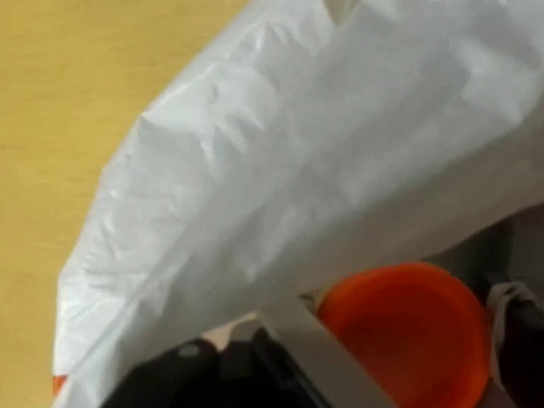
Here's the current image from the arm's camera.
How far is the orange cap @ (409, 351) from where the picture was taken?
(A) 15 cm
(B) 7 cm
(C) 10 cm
A
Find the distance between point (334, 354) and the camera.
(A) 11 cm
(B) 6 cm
A
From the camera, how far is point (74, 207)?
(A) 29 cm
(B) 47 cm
B
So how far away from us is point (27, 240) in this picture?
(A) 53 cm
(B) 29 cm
A
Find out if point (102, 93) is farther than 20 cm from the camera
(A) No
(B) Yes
B
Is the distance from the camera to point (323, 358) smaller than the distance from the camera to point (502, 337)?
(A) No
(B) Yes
B
